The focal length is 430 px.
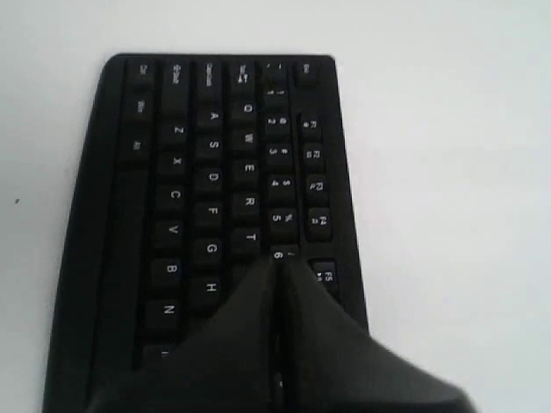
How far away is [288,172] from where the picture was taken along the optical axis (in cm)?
23.3

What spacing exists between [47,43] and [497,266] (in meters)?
0.303

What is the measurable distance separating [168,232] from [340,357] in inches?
6.28

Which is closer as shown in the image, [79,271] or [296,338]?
[296,338]

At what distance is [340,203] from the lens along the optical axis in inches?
9.05

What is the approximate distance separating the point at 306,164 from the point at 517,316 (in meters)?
0.141

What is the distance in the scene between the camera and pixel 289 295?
0.306 ft

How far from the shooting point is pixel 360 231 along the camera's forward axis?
0.246 metres

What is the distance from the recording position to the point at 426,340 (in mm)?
229

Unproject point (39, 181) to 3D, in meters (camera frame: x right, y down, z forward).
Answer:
(-0.130, -0.014, 0.239)

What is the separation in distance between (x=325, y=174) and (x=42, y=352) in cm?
16.4

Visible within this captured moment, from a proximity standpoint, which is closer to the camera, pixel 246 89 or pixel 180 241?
pixel 180 241

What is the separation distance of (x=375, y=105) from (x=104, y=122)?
0.543 ft

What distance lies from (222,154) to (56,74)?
0.402 ft

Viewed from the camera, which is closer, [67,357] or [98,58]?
[67,357]

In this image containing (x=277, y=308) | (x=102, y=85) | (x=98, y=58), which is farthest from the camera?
(x=98, y=58)

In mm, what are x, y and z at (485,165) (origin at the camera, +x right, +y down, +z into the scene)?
(131, -26, 271)

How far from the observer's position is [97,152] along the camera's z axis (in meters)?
0.232

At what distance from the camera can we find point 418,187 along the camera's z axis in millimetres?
260

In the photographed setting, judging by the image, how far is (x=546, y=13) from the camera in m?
0.324

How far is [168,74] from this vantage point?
24.8 cm

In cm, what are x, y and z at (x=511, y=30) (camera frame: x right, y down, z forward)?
(17.1, -12.8, 31.2)

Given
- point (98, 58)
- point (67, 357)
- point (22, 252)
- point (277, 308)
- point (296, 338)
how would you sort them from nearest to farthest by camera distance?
point (296, 338) → point (277, 308) → point (67, 357) → point (22, 252) → point (98, 58)
